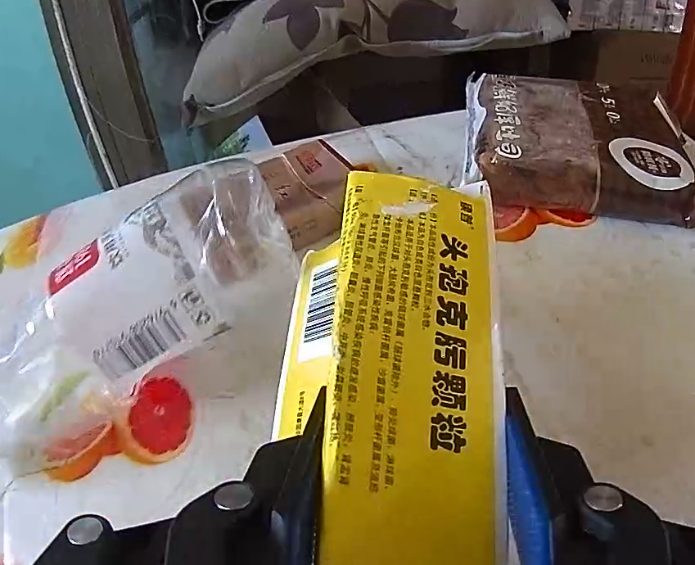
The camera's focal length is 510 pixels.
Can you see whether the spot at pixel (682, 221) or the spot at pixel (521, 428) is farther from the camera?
spot at pixel (682, 221)
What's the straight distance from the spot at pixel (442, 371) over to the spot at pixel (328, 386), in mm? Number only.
24
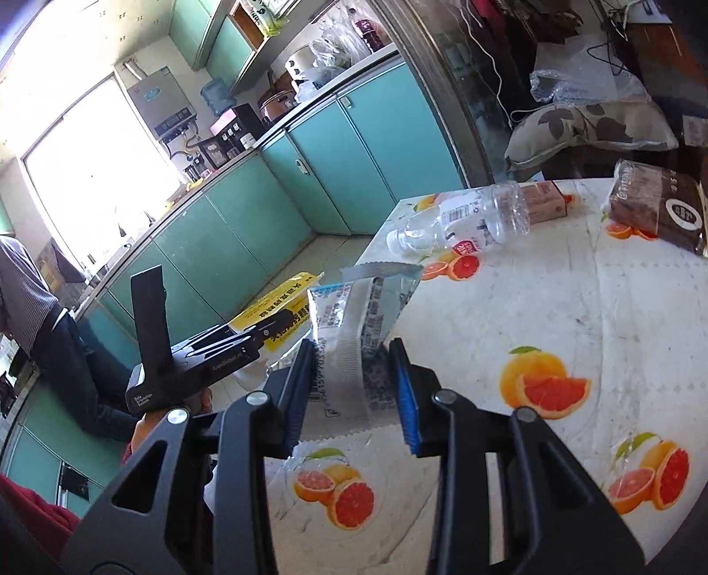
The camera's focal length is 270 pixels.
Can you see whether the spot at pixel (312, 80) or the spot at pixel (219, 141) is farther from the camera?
spot at pixel (219, 141)
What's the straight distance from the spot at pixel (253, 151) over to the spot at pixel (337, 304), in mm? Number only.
1666
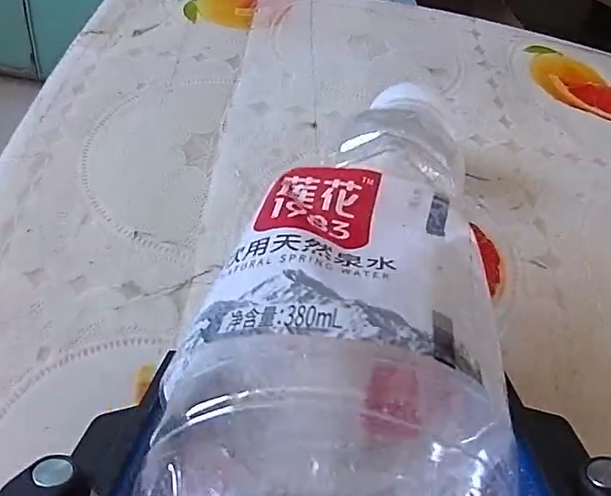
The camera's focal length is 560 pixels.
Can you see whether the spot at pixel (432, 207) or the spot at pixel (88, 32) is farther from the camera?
spot at pixel (88, 32)
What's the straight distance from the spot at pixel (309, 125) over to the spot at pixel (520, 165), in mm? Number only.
86
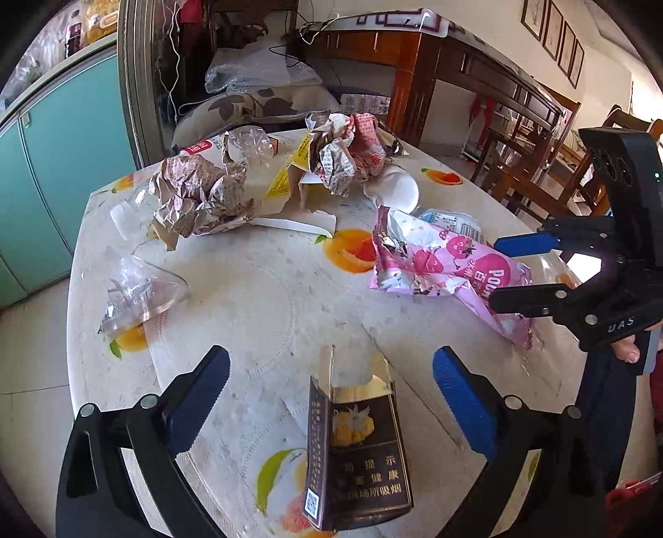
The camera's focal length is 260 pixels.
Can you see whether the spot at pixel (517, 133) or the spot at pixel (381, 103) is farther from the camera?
spot at pixel (517, 133)
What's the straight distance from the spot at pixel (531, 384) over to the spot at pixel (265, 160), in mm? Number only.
310
